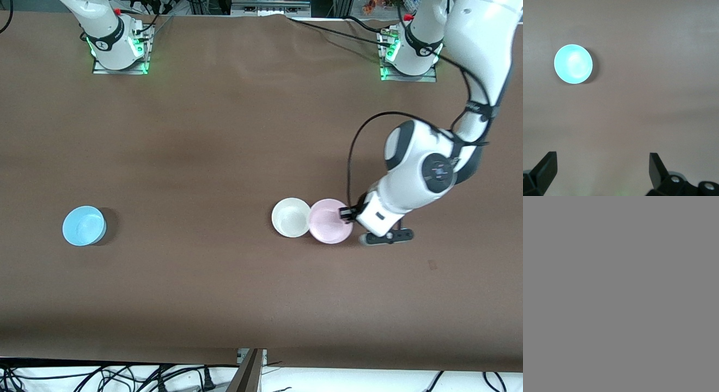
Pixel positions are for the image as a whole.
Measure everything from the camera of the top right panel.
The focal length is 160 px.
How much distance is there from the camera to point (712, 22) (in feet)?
1.67

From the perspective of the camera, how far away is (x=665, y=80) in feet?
1.79

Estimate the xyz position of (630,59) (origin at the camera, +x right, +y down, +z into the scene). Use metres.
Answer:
(0.031, -0.128, 0.527)

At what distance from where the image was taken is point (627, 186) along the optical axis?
2.093 feet

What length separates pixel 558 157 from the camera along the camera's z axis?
0.60m

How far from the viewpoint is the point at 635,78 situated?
54.2 centimetres

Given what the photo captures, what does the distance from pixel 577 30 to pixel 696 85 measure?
436 mm

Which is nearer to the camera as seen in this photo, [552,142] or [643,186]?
[552,142]

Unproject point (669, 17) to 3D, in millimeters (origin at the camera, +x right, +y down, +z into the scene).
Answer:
(151, -255, 500)

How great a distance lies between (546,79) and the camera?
1.752 ft

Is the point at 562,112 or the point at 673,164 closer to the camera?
the point at 562,112

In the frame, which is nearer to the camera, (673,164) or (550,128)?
(550,128)

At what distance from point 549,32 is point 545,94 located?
210 millimetres

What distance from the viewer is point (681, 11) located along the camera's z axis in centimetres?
49.8

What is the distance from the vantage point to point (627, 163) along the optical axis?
61.4 cm

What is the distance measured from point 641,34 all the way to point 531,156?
607mm

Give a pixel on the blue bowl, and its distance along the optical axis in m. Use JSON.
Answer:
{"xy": [573, 64], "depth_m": 0.523}

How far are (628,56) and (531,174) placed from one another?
1.525ft
